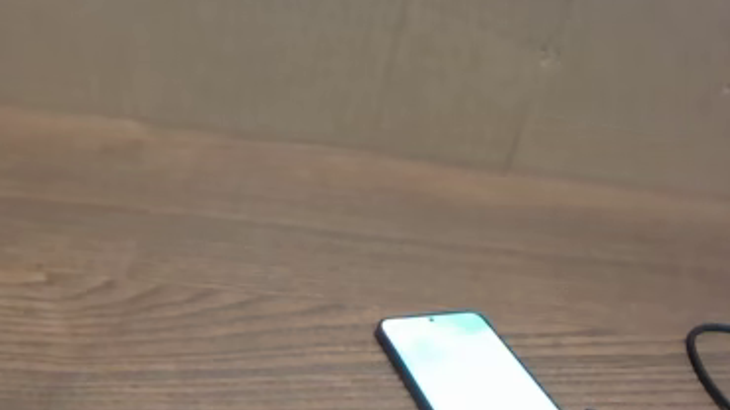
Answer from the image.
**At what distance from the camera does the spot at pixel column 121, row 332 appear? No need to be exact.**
Around 34 cm.

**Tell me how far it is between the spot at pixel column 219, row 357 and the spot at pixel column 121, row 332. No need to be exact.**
Around 6 cm.

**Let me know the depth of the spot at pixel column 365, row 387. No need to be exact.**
Around 35 cm.

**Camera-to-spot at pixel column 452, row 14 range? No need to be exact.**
Around 61 cm.

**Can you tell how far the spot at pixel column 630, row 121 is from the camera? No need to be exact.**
Around 69 cm.

